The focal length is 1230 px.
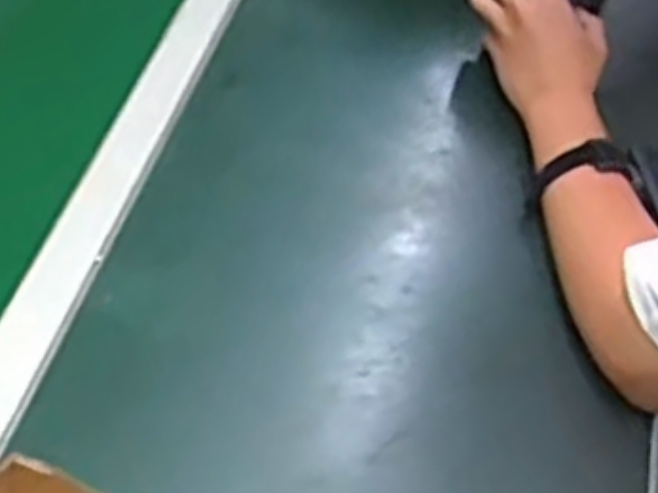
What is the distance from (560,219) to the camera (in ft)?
3.005

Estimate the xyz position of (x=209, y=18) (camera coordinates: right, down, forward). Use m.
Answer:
(-0.106, -0.202, 1.078)

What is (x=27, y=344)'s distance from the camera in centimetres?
81.7

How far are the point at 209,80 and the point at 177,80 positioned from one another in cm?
3.3

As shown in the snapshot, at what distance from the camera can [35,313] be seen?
0.844m

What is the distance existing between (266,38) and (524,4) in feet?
0.748

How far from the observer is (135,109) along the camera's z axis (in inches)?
39.90

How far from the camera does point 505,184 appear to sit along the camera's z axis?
97.6 centimetres

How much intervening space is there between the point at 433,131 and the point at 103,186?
0.288 metres

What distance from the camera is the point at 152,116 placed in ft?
3.290

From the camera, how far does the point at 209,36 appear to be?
106.3 centimetres

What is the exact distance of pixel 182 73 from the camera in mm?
1038

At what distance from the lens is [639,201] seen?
91.4cm

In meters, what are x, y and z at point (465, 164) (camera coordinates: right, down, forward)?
(0.112, -0.068, 1.010)

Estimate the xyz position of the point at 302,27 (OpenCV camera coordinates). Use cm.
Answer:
(-2.4, -19.8, 110.3)
